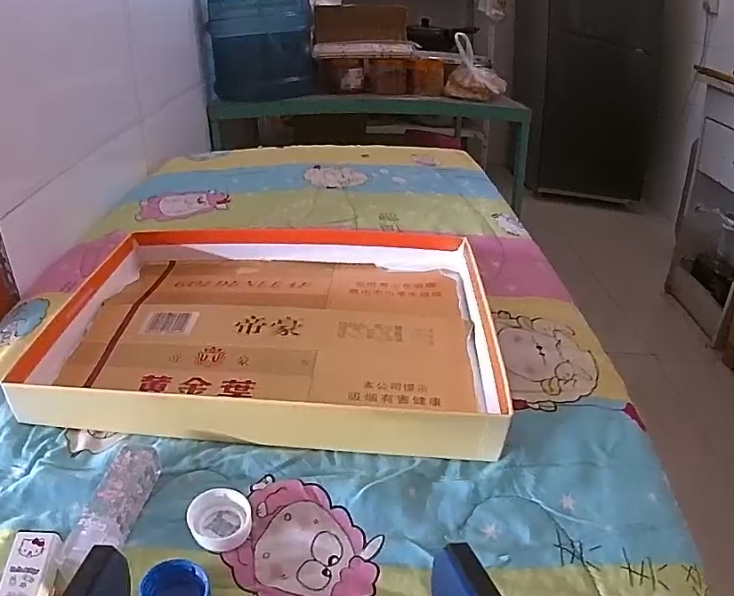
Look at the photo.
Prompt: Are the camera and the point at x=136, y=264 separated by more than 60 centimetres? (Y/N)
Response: N

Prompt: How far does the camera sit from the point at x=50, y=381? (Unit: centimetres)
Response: 32.5

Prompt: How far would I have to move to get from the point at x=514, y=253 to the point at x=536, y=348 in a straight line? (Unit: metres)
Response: 0.165

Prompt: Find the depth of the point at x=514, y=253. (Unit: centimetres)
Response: 52.6

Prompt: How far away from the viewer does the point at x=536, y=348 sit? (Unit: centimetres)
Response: 38.3

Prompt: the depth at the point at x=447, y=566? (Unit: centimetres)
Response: 10.2

